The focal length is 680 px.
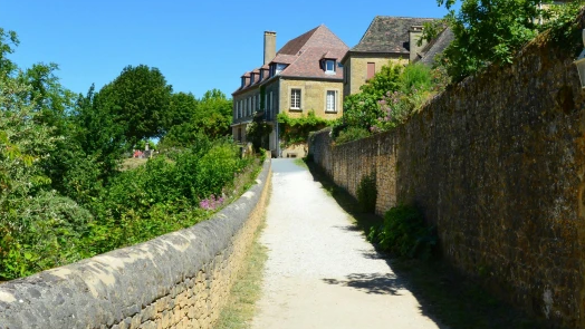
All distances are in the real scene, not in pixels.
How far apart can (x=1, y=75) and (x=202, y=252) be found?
22.5 ft

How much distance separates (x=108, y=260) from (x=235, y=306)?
4428mm

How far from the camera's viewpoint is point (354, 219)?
19.6 m

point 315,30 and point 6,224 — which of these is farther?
point 315,30

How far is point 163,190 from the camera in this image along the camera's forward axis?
1751 centimetres

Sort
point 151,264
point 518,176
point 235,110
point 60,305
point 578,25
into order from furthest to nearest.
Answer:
point 235,110
point 518,176
point 578,25
point 151,264
point 60,305

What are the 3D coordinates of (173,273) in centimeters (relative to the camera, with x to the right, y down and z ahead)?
(-100, 92, 583)

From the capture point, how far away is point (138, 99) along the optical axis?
62682mm

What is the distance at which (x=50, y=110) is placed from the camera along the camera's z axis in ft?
67.0

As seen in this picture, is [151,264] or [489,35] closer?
[151,264]

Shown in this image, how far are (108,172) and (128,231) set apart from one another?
15.3 metres

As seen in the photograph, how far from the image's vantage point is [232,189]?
59.9 ft

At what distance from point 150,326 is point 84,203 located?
1288 centimetres

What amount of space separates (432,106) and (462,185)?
273cm

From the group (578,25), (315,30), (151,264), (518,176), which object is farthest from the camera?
(315,30)

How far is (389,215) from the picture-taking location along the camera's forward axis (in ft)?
48.7

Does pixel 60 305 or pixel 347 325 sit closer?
pixel 60 305

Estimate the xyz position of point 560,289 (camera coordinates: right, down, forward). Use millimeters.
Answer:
(2694, 1256, 6643)

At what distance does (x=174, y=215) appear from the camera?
944 cm

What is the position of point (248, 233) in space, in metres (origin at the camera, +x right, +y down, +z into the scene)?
(-0.84, 1.33, 13.13)

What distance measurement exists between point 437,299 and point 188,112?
6229 cm

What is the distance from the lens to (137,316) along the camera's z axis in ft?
15.9

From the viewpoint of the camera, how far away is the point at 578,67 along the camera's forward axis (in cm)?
595
